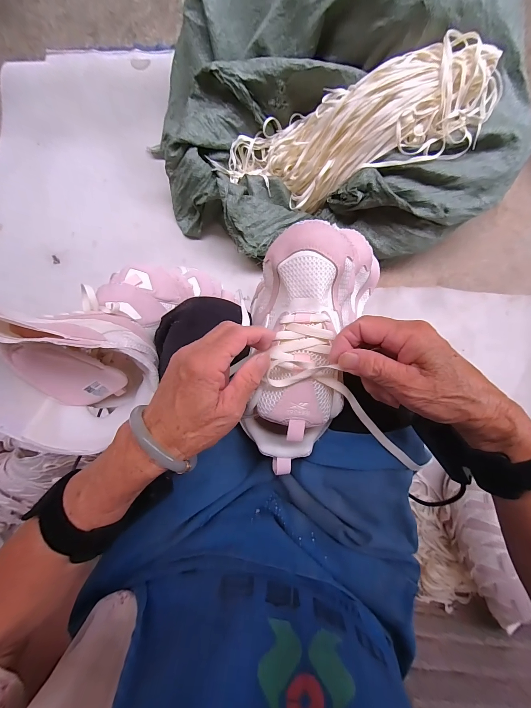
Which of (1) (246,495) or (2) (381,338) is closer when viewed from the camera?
(2) (381,338)

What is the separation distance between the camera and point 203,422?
8.05 inches

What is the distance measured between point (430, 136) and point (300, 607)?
0.77 meters

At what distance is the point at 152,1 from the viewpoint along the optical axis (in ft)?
2.67

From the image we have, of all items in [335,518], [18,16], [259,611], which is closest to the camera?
[259,611]

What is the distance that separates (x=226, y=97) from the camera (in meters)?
0.63

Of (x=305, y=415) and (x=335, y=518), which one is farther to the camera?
(x=335, y=518)

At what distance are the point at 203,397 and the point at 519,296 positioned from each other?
942 mm

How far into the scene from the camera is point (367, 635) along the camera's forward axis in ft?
0.79

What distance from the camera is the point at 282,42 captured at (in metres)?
0.58

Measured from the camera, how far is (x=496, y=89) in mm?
539

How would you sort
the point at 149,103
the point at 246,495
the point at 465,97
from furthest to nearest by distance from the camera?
1. the point at 149,103
2. the point at 465,97
3. the point at 246,495

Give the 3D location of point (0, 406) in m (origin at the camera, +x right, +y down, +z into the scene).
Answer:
(-0.285, 0.057, 0.302)

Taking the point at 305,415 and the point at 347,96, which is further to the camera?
the point at 347,96

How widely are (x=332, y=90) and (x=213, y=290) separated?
498 millimetres

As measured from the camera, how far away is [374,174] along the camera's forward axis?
0.57 metres

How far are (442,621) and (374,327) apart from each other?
2.978 ft

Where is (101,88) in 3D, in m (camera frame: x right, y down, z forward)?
(-0.419, -0.679, 0.719)

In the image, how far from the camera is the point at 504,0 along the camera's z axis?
0.48 metres

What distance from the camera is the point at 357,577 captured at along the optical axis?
29.4 cm

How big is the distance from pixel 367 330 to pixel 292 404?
3.73 inches

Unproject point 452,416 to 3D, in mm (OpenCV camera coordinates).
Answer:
(130, 44, 197)

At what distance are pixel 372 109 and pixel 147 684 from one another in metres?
0.82
